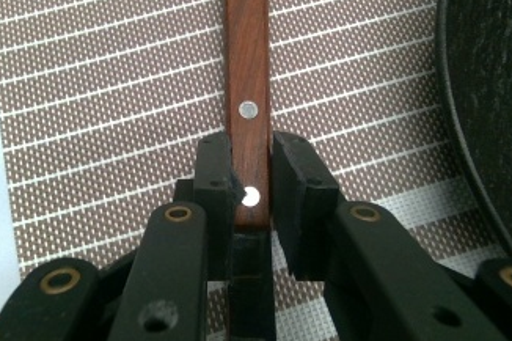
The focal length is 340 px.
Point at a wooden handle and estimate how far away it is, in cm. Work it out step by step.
Position in the image: (241, 115)
Endpoints: (227, 100), (268, 99)
Size in the image = √((268 − 227)² + (100 − 99)²) = 41 px
Actual size ≈ 1.2 cm
Depth = focal length × actual size / size in the image = 340 × 1.2 / 41 = 10.0 cm
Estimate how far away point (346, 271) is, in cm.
6.9
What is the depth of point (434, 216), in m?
0.107
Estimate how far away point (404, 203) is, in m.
0.108
